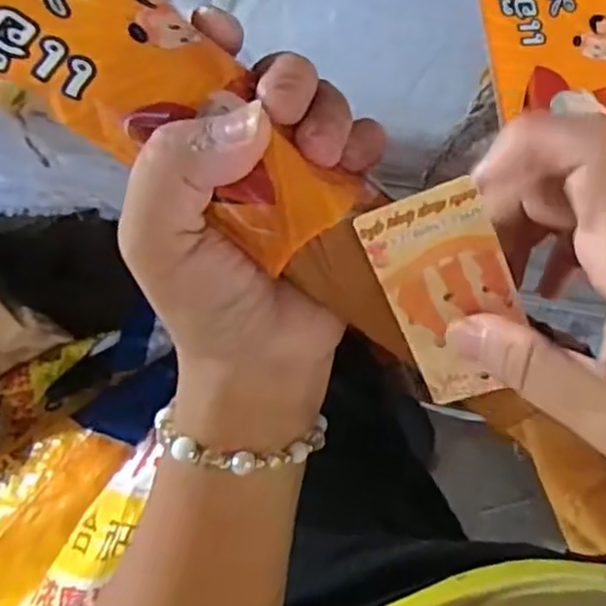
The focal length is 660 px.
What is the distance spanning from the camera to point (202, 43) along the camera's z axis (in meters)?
0.208

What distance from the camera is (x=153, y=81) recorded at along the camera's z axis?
0.202 meters

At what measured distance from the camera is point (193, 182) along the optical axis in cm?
19.7

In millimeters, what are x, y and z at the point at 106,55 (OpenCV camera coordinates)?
(-55, -74, 203)

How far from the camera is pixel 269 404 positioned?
0.246m

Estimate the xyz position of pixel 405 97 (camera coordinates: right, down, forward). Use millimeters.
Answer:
(51, -103, 315)

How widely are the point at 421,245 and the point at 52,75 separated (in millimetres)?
118

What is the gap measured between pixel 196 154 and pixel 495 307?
103 millimetres

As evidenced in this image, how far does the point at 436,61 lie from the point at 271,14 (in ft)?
0.317

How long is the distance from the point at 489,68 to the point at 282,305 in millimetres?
165

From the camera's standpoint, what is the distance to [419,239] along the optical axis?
0.205 metres

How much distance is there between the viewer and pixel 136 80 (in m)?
0.202

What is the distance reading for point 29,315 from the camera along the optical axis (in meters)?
0.977

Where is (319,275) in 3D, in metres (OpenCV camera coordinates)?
(0.007, -0.010, 0.219)

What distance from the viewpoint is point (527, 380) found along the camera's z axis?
0.187 m

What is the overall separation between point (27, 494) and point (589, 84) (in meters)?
0.850

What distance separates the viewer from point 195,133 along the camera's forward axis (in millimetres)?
191
